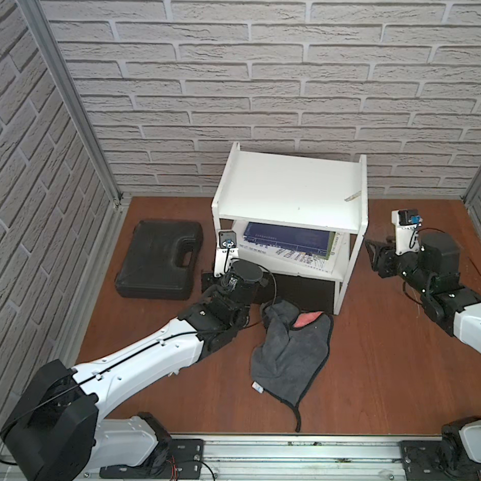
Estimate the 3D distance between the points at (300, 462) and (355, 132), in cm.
85.1
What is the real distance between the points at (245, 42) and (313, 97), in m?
0.23
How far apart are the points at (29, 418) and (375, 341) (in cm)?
72.8
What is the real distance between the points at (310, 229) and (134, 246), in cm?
56.4
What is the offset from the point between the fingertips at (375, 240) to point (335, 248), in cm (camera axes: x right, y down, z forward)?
-9.1, 1.9, 1.0
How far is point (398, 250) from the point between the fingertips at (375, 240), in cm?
11.1
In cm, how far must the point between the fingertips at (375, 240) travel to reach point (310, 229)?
22.3
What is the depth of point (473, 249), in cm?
110.3
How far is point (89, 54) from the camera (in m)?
0.91
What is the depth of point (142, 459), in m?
0.63
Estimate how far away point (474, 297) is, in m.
0.62
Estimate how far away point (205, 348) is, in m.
0.58
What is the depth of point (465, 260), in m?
1.08
